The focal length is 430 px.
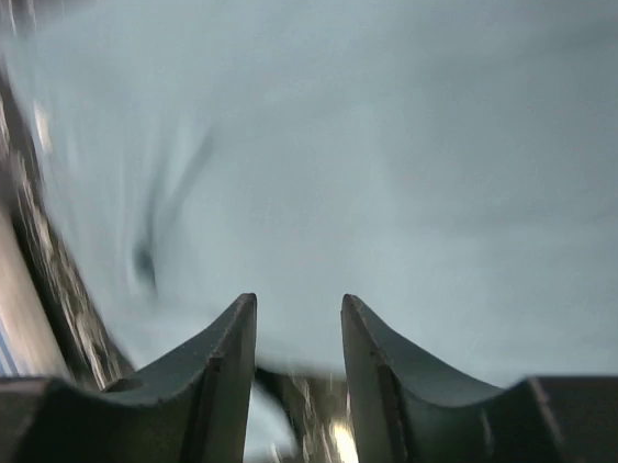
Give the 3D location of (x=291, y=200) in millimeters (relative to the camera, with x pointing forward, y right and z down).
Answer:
(339, -14, -24)

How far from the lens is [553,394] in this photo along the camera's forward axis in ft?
0.109

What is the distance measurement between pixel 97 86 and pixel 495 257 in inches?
15.08

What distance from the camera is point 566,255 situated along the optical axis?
10.05 inches

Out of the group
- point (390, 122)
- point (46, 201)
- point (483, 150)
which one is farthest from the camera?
point (46, 201)

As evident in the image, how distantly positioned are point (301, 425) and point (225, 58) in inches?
13.13

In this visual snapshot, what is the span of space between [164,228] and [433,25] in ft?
0.982

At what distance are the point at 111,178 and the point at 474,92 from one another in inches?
13.96

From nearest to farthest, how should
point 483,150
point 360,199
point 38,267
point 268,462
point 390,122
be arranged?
point 483,150 → point 390,122 → point 360,199 → point 268,462 → point 38,267

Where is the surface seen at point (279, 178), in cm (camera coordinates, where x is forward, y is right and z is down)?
(33.9, -2.3, -4.2)

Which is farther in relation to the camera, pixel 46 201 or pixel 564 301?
pixel 46 201

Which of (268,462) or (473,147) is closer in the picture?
(473,147)

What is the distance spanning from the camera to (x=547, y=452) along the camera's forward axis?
32 mm

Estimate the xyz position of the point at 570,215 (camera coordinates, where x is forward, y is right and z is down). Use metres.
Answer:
(0.249, 0.151, -0.009)

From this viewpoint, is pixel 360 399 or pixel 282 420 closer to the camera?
pixel 360 399

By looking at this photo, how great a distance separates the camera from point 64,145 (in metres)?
0.466

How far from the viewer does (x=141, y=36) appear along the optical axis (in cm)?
36.7

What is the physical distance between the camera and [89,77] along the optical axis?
0.413 metres

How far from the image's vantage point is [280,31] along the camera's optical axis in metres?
0.303

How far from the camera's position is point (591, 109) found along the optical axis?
23.1cm

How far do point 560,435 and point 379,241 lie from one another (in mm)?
283

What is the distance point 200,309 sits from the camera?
0.431 m

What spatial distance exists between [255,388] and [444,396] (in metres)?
0.394
